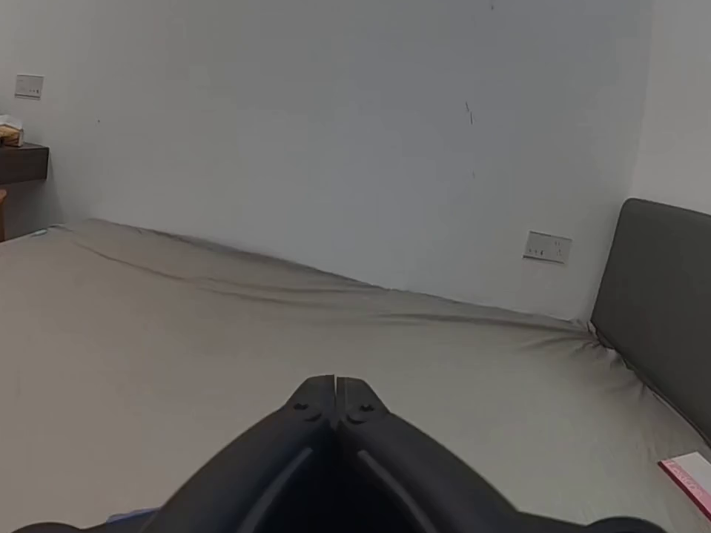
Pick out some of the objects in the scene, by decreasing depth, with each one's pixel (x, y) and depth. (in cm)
white wall socket: [27, 86]; 151.7 cm
white wall socket: [538, 246]; 138.7 cm

